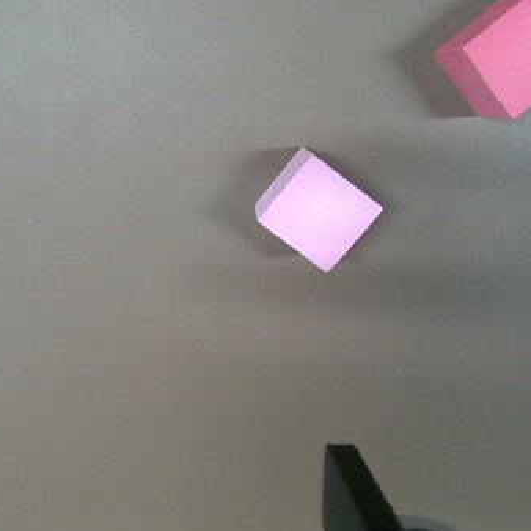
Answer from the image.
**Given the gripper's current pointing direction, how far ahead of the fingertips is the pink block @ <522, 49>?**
Approx. 0.240 m.

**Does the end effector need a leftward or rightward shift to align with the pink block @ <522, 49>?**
The pink block @ <522, 49>? right.

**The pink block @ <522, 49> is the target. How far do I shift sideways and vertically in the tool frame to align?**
The gripper should go 0.227 m to the right and 0.168 m up.

